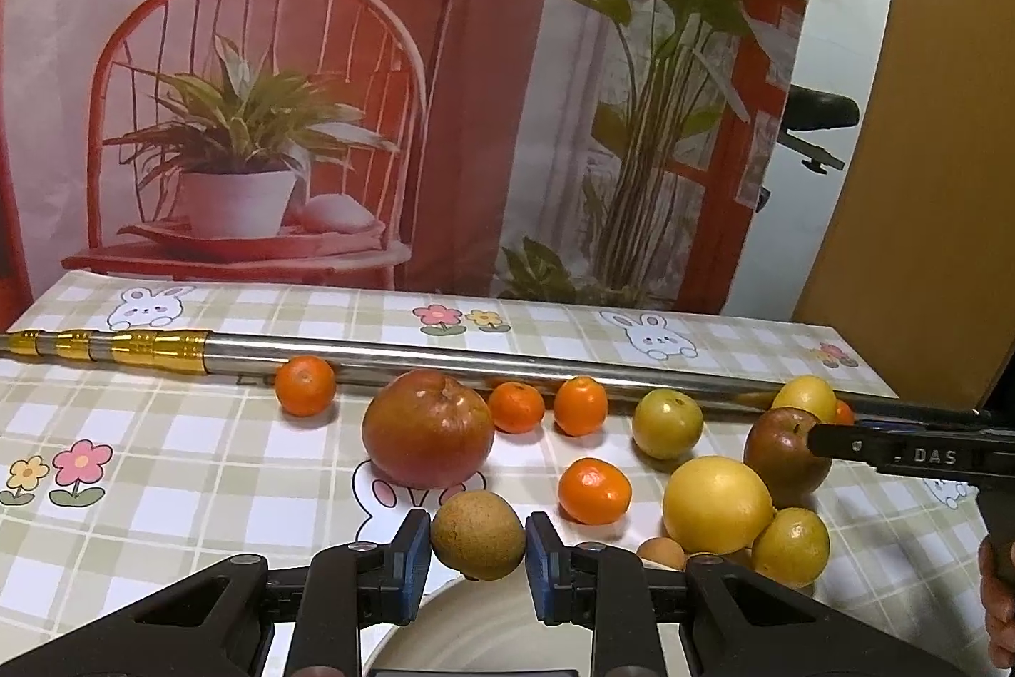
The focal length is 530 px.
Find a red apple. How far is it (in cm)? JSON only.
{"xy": [427, 430], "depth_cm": 24.7}
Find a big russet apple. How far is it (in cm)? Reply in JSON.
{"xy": [776, 453], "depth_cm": 26.4}
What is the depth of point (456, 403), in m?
0.255
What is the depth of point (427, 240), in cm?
61.4
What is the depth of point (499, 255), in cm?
64.3
